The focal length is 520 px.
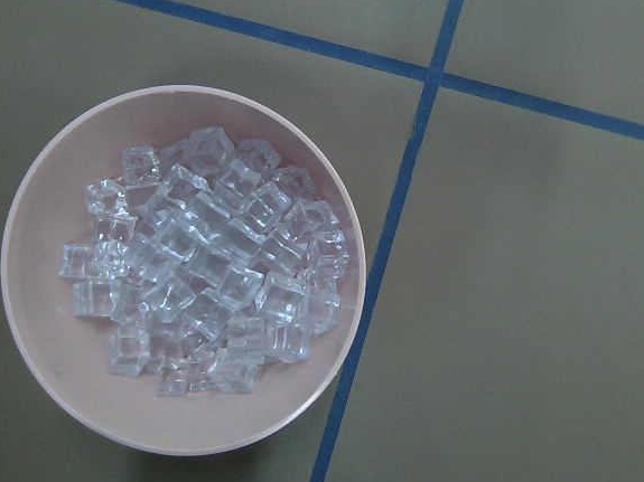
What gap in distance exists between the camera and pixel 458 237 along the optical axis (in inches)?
14.39

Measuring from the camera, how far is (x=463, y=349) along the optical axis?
368mm

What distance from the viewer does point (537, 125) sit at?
35.8 cm

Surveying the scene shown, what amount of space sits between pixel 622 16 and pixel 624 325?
21.6 centimetres

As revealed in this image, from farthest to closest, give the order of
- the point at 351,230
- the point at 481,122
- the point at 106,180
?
the point at 481,122 > the point at 106,180 > the point at 351,230

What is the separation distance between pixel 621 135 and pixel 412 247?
0.536 ft

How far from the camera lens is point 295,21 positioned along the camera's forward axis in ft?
1.208

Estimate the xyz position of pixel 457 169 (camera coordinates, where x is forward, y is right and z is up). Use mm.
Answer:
(364, 96, 51)

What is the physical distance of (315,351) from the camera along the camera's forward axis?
321 mm

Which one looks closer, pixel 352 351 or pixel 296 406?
pixel 296 406

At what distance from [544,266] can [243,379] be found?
0.725 ft

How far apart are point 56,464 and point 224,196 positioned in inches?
9.88

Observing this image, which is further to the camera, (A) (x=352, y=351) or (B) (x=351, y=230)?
(A) (x=352, y=351)

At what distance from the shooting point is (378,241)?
1.212 ft

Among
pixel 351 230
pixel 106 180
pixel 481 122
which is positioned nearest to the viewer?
pixel 351 230

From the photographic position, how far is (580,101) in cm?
35.5

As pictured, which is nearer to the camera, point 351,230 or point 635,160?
point 351,230

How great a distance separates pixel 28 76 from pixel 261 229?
221 millimetres

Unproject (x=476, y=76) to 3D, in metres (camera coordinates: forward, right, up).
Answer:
(0.360, 0.108, 0.116)

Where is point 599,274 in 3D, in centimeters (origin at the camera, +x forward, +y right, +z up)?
(35.9, 19.5, -2.4)

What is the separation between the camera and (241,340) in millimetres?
330

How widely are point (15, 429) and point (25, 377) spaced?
0.137 feet

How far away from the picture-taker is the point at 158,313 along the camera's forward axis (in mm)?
332
